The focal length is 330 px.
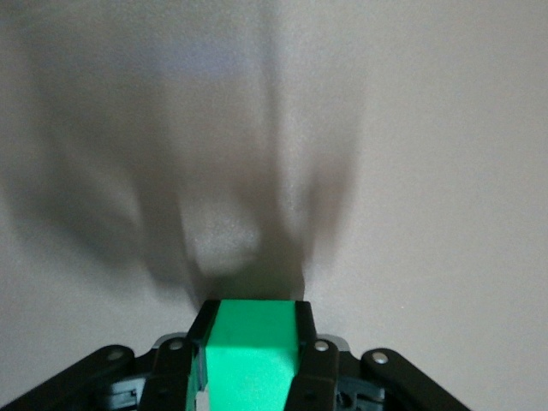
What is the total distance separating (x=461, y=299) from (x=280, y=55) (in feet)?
0.480

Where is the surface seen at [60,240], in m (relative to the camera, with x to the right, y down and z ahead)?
(-0.088, 0.013, 0.134)

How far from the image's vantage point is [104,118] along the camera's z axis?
0.118 m

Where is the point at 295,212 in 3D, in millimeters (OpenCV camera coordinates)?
(8, 1, 140)

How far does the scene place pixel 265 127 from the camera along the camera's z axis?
0.408 ft

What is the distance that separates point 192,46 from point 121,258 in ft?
0.292

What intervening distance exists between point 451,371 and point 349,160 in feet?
0.464

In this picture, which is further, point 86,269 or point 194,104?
point 86,269

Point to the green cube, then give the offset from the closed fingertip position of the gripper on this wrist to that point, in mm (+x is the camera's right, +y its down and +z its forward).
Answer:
(247, 360), offset (0, -8, -44)

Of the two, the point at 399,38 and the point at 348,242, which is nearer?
the point at 399,38

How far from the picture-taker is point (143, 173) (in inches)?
5.00

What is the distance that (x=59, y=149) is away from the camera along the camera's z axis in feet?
0.396

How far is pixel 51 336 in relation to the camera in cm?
15.2

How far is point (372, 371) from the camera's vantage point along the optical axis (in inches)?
4.07

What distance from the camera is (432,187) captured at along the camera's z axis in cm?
14.2

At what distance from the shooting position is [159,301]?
150 millimetres

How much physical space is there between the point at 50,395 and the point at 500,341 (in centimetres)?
20.9

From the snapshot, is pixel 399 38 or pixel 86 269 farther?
pixel 86 269
